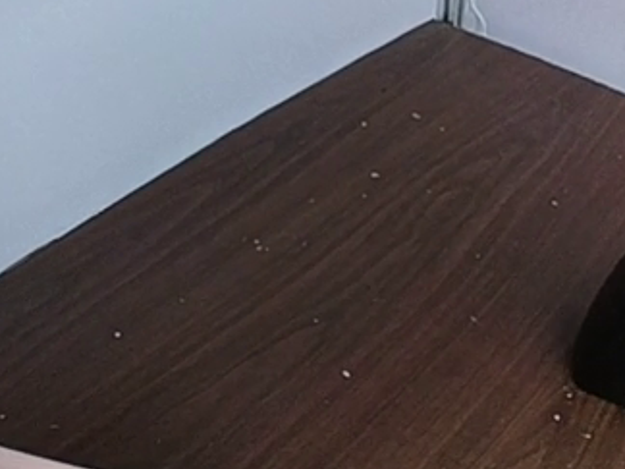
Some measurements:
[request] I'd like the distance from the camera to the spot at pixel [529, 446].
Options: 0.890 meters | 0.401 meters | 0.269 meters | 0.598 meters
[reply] 0.401 meters
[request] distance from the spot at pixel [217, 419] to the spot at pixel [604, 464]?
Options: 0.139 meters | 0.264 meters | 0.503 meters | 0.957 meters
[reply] 0.264 meters
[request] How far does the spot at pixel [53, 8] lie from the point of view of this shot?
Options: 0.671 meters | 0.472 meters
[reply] 0.472 meters
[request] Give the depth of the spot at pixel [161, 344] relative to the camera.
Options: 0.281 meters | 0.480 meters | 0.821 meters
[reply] 0.480 meters
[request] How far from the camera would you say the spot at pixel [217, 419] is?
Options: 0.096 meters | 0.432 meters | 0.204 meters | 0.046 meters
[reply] 0.432 meters
